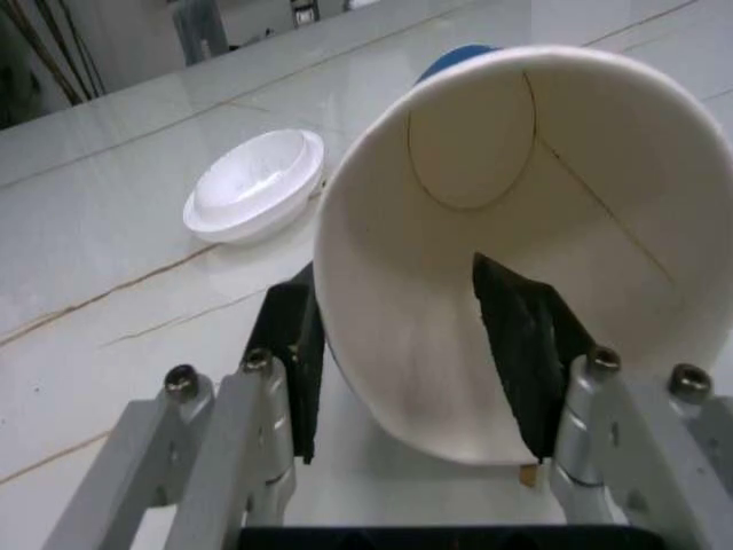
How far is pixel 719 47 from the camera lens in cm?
23.4

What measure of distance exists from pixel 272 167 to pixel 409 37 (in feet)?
0.827

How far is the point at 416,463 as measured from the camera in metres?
0.115

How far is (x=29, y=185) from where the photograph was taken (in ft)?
1.440

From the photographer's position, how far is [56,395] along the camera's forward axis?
17.8 cm

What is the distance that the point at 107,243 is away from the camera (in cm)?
27.7

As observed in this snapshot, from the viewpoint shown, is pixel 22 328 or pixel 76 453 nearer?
pixel 76 453

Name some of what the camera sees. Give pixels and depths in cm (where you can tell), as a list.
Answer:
- white cup lid (258, 185)
- blue-and-white paper cup (458, 219): 15.5 cm

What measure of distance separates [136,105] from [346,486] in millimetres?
640

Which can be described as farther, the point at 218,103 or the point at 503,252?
the point at 218,103

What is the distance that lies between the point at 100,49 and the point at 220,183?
2.613 meters

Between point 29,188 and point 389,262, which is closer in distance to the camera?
point 389,262

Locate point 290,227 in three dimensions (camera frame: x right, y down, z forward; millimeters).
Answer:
(-43, -24, 224)

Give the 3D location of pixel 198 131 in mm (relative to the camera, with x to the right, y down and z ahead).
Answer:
(-180, -123, 406)

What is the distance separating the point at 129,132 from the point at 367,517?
0.522 meters

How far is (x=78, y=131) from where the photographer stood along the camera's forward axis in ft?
1.884

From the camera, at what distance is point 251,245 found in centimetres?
22.1

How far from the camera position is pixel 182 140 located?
1.299ft
